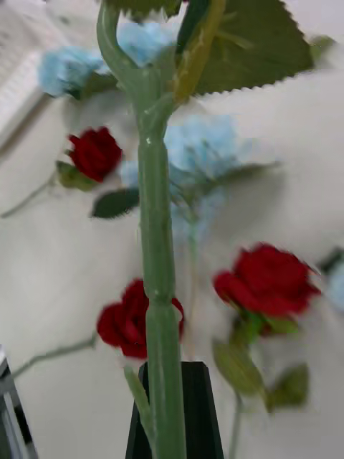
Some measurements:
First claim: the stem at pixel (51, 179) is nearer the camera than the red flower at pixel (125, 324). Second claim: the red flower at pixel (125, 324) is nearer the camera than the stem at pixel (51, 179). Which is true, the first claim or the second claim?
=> the second claim
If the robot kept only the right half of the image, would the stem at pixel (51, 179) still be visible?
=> no
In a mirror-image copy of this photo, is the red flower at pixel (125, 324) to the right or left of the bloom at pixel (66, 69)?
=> left
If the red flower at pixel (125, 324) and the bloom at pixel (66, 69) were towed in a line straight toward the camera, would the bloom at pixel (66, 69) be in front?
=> no
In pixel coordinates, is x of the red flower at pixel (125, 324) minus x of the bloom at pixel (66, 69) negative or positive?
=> positive
